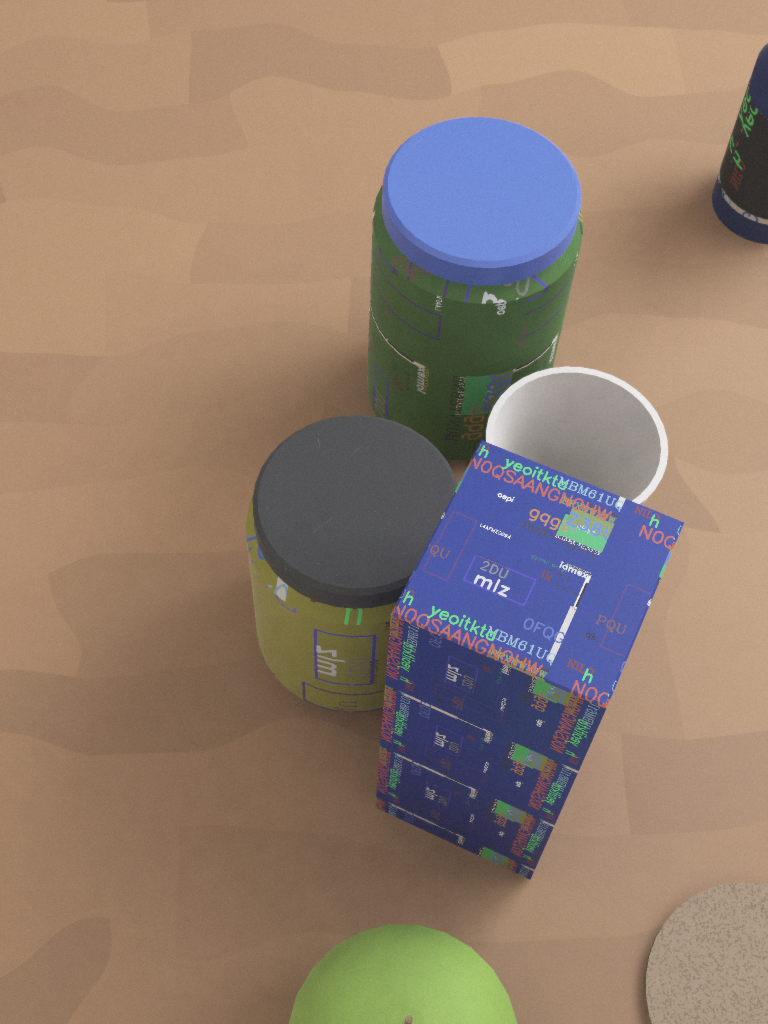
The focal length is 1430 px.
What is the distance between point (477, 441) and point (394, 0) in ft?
1.06

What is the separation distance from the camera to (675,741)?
0.62 meters

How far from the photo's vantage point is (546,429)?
25.30 inches

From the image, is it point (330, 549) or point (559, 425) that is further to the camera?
point (559, 425)

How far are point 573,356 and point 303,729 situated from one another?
0.24 meters

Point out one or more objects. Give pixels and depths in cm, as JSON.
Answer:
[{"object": "box", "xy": [511, 652], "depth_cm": 43.0}]

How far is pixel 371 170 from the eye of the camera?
77.5cm

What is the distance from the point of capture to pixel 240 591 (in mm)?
647

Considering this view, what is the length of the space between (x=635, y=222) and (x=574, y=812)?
0.33 meters

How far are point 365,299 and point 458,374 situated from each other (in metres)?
0.13

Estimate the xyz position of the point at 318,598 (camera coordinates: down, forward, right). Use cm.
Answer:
(3.2, 53.0, -2.4)

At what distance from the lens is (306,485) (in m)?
0.54

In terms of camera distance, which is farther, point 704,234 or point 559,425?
point 704,234

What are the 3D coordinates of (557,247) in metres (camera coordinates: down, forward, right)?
(-0.105, 0.569, 0.069)

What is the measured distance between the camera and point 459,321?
1.922ft

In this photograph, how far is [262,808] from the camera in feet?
1.96

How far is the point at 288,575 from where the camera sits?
1.733 ft

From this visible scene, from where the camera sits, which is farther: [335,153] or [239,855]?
[335,153]
